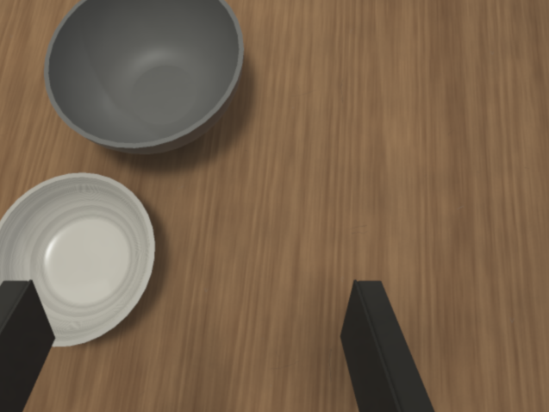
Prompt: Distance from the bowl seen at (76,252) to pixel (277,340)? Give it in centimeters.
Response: Roughly 14.5 centimeters.

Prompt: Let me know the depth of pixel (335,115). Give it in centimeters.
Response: Around 28.8 centimeters.

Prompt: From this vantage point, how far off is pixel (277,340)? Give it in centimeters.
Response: About 24.6 centimeters from the camera.

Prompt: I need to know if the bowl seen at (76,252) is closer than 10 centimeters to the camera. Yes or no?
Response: no

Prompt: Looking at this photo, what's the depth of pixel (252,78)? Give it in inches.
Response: Approximately 11.7 inches.

